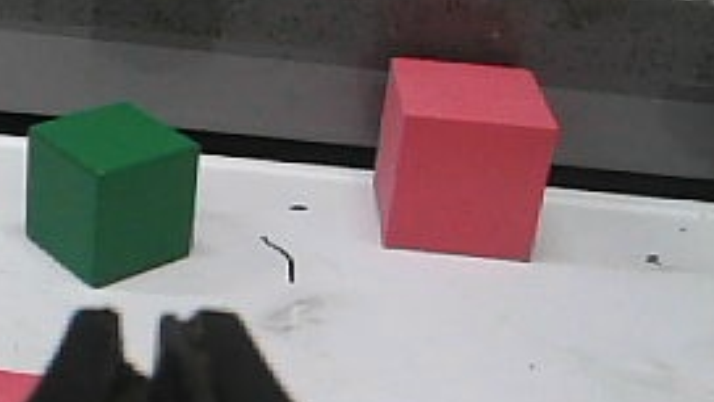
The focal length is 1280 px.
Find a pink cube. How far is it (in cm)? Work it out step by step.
Location: (468, 135)
Opposite edges: (456, 250), (475, 67)
Size in the image = √((475 − 456)² + (250 − 67)²) = 184 px
Physical size ≈ 7.7 cm
Depth = focal length × physical size / size in the image = 1280 × 7.7 / 184 = 53.6 cm
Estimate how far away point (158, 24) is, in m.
0.568
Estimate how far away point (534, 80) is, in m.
0.540
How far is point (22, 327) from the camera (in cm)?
45.2
